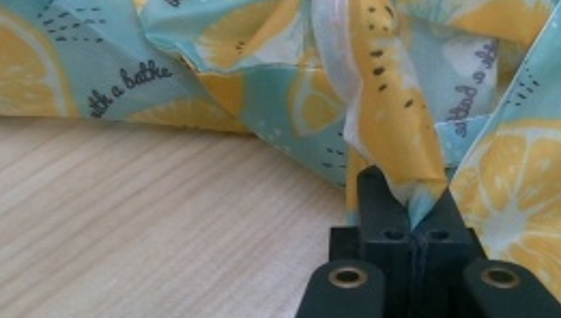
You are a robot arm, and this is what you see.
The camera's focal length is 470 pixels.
The spot at [18, 80] is it farther from camera than the spot at [310, 134]?
Yes.
I'd like to know the distance between the spot at [145, 241] and the spot at [18, 80]. Measure in mm. Leave out the unit.
63
please estimate depth for the spot at [467, 84]
Measure in mm. Leave out the unit.
135
What distance is the spot at [454, 209] from the camera at in mm? Leave out the unit.
86
Say the depth of the spot at [207, 235]. Measure in mm. Leave out the unit.
132
Tell me how far into the scene the spot at [145, 241] sits, measured from the camera. Measure in mm. Leave out the unit.
133
what depth is the spot at [183, 95] at
Measure in mm. Leave out the unit.
144
